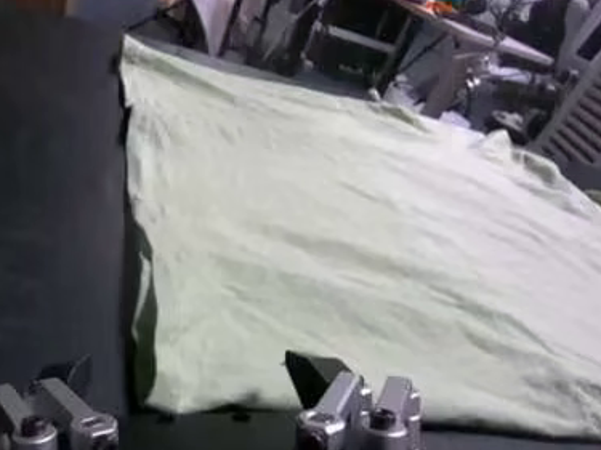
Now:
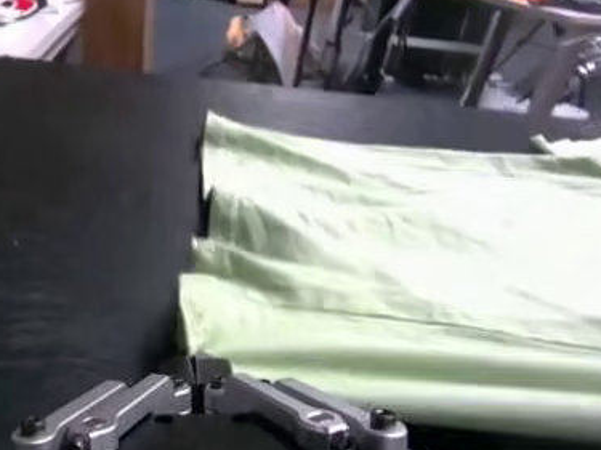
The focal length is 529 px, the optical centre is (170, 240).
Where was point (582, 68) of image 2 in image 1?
[470, 81]
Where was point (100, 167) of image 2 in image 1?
[2, 103]
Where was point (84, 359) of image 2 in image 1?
out of view
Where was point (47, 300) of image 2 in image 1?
out of view
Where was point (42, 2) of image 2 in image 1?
out of view
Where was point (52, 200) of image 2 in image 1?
out of view
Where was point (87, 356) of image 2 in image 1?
out of view
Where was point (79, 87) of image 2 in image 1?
out of view
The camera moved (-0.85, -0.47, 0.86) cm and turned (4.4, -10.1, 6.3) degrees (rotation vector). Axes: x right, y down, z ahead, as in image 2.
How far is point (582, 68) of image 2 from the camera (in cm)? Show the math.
Same point in image 1: (470, 81)
Lens distortion: small
With the camera's turn undone = (470, 81) rotated by (-4.4, 10.1, -6.3) degrees = (579, 67)
Parallax in x = 579 − 582 = -3 px, too small to triangulate
Depth ≈ 158.3 cm
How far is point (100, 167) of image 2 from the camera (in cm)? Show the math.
Same point in image 1: (2, 103)
Lens distortion: small
With the camera's turn undone = (2, 103) rotated by (-4.4, 10.1, -6.3) degrees = (91, 163)
Parallax in x = 91 − 100 = -9 px, too small to triangulate
Depth ≈ 40.5 cm
